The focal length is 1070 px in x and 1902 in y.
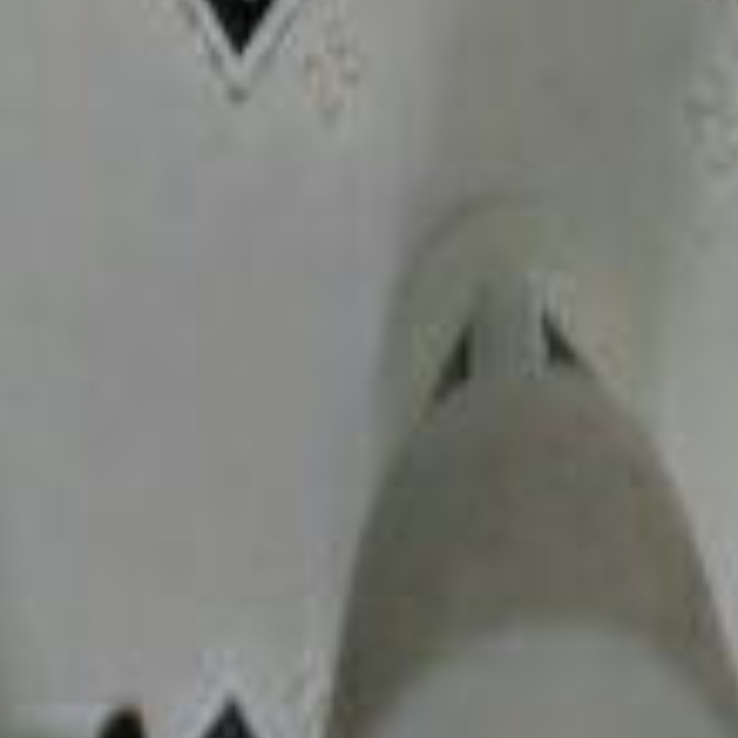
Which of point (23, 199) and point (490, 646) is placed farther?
point (23, 199)

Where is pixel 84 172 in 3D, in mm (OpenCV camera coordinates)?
(-43, -17, 172)

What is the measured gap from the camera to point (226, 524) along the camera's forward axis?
0.18m

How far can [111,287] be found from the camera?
0.17 metres

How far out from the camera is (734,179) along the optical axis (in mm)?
161

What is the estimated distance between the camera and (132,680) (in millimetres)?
186

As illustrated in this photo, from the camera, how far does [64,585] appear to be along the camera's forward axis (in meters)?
0.18

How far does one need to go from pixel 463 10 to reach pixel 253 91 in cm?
3.3

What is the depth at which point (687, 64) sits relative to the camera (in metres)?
0.16

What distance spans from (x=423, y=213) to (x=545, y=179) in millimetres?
19

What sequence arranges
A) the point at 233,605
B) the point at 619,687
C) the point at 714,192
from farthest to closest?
the point at 233,605
the point at 714,192
the point at 619,687

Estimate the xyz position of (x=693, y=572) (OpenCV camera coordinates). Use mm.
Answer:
(31, 11, 100)

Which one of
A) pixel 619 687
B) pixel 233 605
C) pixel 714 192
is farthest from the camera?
pixel 233 605

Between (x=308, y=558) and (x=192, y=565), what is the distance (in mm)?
19

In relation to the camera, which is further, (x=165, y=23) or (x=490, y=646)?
(x=165, y=23)

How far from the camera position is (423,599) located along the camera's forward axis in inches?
3.54

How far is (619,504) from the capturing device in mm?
97

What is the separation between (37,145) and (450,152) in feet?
0.21

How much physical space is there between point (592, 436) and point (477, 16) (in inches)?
2.61

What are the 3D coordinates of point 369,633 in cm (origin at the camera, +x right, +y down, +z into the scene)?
(0.0, 1.3, 9.6)

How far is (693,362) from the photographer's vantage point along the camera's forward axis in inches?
6.58
